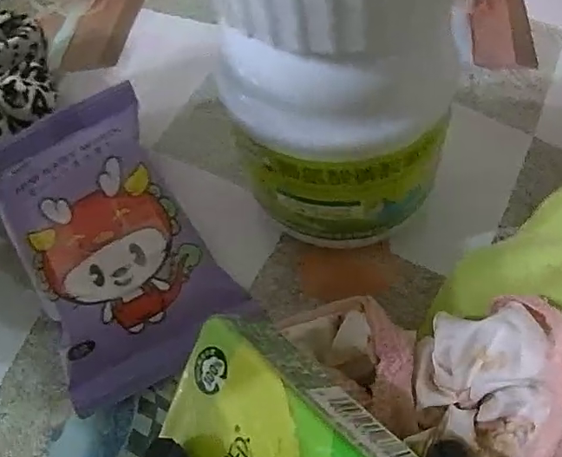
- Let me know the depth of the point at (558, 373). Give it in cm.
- 9.9 centimetres
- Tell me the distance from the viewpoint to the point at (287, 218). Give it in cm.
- 15.2 centimetres
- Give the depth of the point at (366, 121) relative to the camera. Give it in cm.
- 10.9 centimetres
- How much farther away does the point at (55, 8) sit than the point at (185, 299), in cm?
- 8.7 centimetres
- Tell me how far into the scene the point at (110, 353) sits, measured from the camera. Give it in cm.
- 13.9 centimetres
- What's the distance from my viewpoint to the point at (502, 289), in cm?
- 13.4 centimetres
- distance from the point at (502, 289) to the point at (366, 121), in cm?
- 6.2 centimetres
